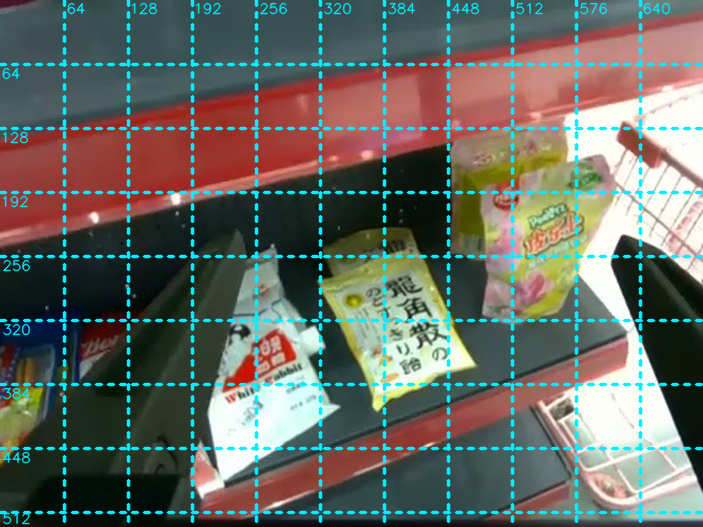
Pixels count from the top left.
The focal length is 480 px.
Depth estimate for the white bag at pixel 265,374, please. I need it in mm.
534 mm
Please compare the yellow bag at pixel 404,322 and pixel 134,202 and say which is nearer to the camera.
pixel 134,202
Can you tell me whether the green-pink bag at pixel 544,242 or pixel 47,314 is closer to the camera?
the green-pink bag at pixel 544,242
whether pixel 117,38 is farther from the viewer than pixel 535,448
no
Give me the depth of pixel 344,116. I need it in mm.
223 mm
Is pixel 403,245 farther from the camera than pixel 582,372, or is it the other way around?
pixel 403,245
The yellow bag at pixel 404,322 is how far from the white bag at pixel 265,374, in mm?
170 mm
